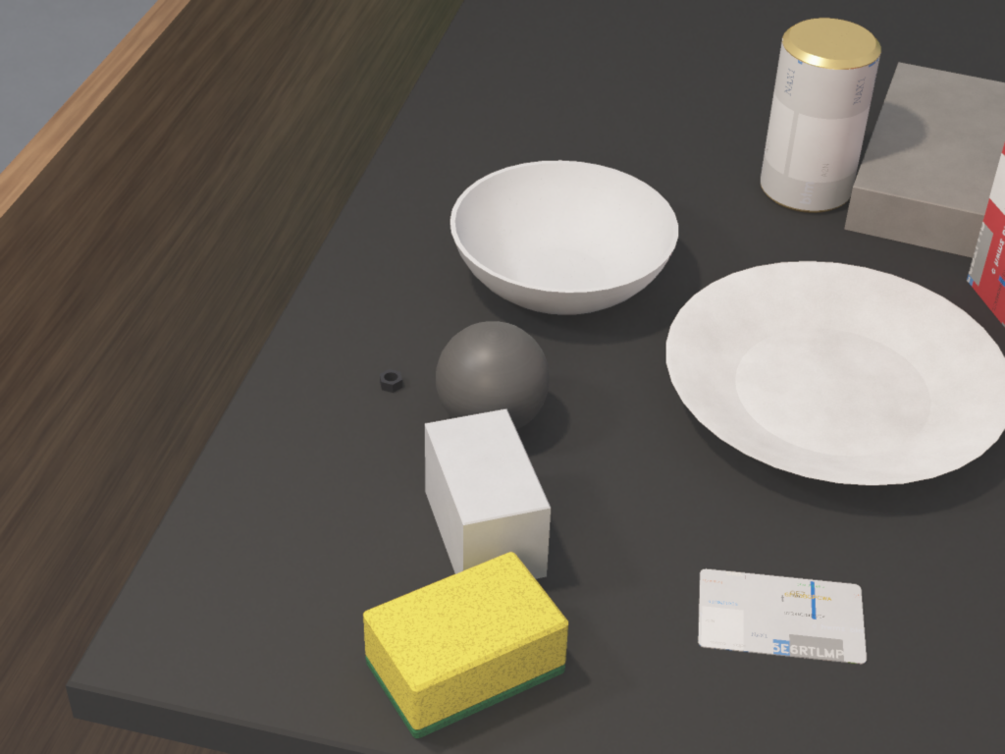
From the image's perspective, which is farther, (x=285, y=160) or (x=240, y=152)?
(x=285, y=160)

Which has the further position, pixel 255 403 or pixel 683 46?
pixel 683 46

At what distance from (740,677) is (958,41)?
2.367ft

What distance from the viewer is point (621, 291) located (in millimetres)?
962

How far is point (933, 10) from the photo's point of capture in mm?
1341

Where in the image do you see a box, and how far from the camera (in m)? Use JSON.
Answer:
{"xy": [486, 492], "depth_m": 0.805}

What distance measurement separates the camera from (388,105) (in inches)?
59.46

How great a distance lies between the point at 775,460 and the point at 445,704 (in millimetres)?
249

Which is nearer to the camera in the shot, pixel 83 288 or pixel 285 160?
pixel 83 288

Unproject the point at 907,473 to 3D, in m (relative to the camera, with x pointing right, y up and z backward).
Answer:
(0.228, -0.054, -0.872)

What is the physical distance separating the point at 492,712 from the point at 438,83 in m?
0.611

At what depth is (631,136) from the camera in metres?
1.174

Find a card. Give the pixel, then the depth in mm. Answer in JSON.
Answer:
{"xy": [781, 617], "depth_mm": 815}

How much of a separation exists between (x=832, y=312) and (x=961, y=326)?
0.264 ft

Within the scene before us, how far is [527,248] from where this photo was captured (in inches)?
41.47

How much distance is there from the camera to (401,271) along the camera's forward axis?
3.407 ft

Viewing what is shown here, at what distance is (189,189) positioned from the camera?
1.062 metres

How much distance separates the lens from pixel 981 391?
3.062ft

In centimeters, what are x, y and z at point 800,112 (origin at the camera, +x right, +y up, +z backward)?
(20.2, 17.9, -105.1)
